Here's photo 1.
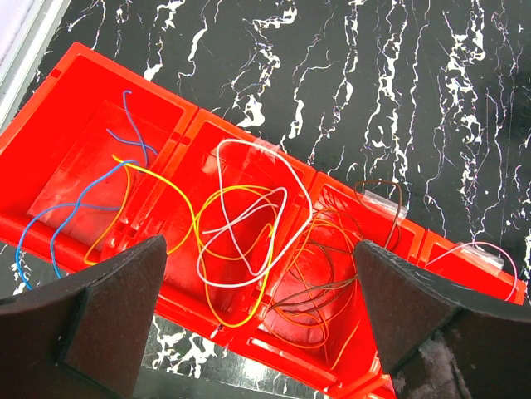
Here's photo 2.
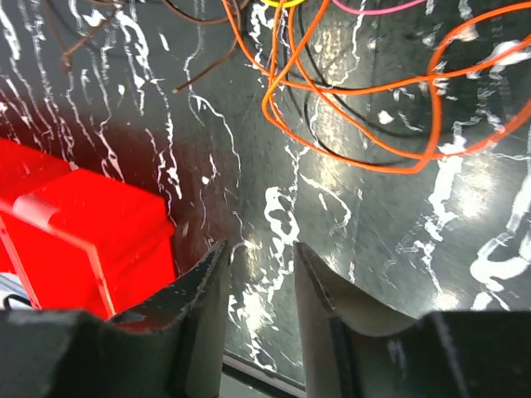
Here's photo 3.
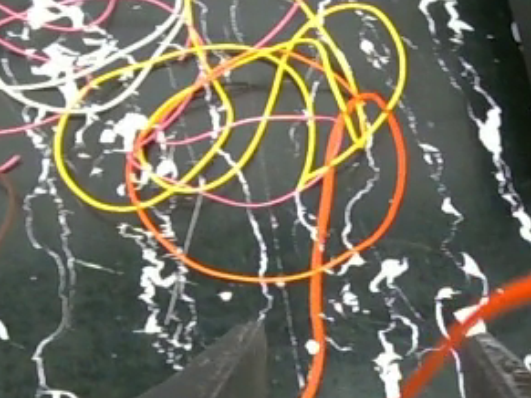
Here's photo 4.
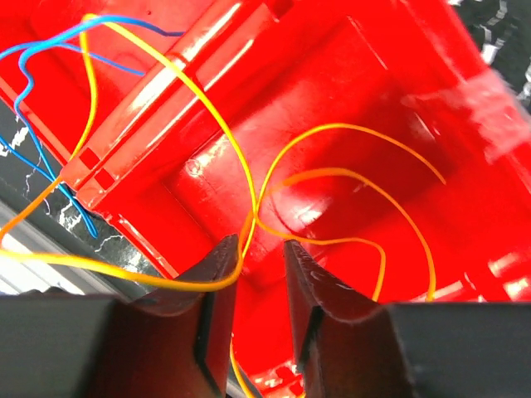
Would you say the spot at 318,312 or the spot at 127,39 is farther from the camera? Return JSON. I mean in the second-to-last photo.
{"result": "spot at 127,39"}

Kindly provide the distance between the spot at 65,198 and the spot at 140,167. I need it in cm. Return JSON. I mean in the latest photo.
{"result_cm": 14.5}

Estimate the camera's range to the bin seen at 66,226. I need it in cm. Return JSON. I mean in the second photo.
{"result_cm": 24.4}

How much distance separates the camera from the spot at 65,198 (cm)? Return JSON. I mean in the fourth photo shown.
{"result_cm": 23.4}

